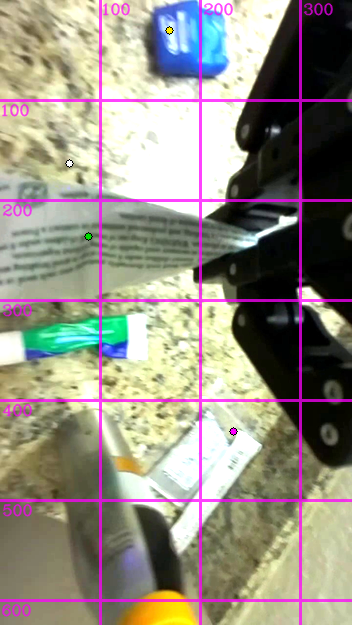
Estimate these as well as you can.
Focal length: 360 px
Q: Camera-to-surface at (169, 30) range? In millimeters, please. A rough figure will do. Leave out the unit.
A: 256
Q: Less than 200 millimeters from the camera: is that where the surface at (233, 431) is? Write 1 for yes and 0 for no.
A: 0
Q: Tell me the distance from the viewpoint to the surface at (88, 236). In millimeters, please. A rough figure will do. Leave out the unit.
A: 145
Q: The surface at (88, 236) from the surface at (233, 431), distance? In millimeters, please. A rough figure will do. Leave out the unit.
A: 279
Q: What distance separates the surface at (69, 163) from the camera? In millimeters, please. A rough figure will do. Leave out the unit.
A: 265
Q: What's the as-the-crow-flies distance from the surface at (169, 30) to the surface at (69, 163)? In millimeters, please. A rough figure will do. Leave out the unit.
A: 118
